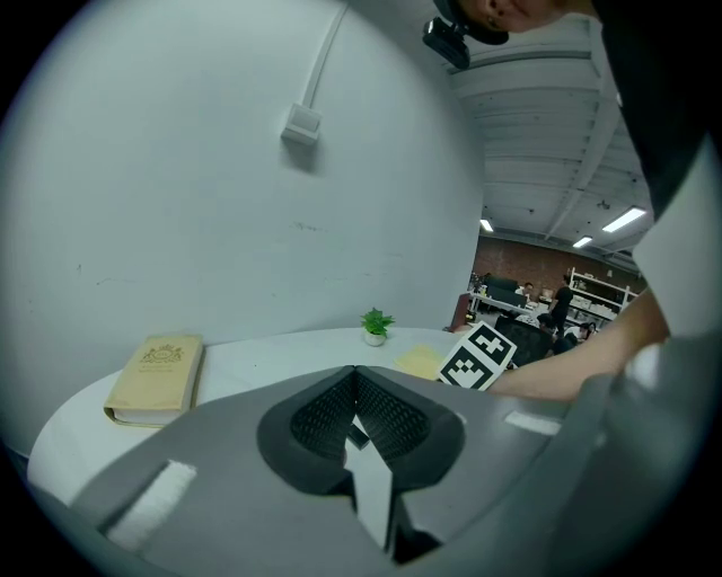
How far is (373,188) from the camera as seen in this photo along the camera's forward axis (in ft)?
1.81

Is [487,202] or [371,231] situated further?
[487,202]

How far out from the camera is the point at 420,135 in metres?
0.63

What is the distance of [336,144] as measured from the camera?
16.44 inches

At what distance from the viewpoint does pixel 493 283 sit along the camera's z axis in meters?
3.04

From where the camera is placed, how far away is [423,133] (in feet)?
2.12

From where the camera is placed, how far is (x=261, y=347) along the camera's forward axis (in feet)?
1.30

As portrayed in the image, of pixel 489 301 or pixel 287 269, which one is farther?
pixel 489 301

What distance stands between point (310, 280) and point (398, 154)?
0.61 meters

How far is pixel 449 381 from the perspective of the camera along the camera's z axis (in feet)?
0.63

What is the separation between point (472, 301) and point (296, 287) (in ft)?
13.47

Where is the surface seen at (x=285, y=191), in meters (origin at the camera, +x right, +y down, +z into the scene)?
(-0.178, -0.240, 0.378)

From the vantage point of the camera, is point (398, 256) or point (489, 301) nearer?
point (398, 256)

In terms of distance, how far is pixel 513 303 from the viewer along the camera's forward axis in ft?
8.69

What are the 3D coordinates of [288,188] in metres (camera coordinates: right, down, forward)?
(-0.173, -0.247, 0.380)

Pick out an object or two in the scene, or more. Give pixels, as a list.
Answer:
- tan book (157, 378)

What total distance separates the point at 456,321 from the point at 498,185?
246.7 cm

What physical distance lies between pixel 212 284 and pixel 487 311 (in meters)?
4.93
